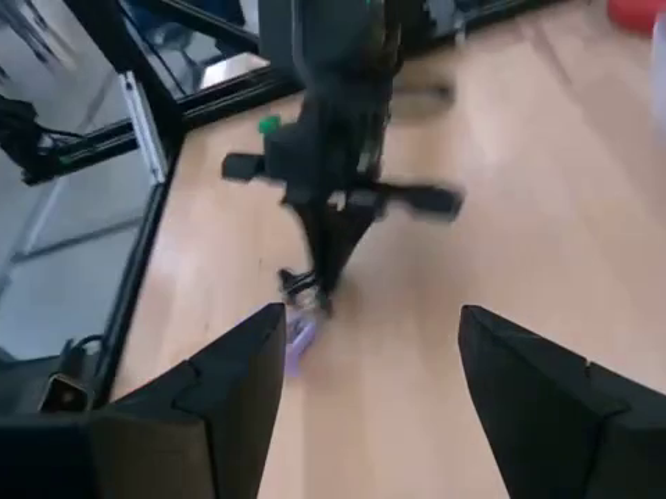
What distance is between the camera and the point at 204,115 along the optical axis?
0.65 meters

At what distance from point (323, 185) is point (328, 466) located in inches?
7.35

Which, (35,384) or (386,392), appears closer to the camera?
(386,392)

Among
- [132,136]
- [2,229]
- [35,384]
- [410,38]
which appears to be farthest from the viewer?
[2,229]

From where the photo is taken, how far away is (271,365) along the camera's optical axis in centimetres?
8.9

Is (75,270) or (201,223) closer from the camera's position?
(201,223)

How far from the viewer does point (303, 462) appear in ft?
1.01

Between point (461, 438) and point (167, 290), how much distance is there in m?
0.32

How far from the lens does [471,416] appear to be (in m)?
0.29

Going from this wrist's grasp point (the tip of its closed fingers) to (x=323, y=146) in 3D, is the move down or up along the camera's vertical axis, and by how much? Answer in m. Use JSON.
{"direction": "up", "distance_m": 0.081}

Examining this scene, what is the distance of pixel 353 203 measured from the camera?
1.037 ft

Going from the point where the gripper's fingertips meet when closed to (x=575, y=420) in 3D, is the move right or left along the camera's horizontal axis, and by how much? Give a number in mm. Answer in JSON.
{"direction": "right", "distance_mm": 23}

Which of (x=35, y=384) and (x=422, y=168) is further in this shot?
(x=422, y=168)

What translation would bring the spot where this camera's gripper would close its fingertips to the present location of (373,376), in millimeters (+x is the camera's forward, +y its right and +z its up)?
(219, 18, -74)

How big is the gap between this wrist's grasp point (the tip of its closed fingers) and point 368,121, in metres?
0.19

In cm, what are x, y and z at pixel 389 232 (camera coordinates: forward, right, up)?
(41.0, 5.1, 1.6)

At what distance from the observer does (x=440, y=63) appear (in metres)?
0.55

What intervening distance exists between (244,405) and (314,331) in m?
0.30

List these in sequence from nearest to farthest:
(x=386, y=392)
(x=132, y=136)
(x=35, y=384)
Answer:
1. (x=386, y=392)
2. (x=35, y=384)
3. (x=132, y=136)

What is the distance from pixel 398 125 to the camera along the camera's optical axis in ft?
1.65

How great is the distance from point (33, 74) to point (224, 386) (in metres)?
4.83

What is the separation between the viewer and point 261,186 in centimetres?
51.9

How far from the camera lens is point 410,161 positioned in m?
0.46

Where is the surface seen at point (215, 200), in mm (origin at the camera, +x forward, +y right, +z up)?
(534, -138, 58)

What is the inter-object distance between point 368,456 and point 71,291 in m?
1.86

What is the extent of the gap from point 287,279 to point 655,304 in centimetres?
27.9

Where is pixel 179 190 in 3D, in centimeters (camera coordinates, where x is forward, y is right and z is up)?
(57.5, -19.5, 7.5)
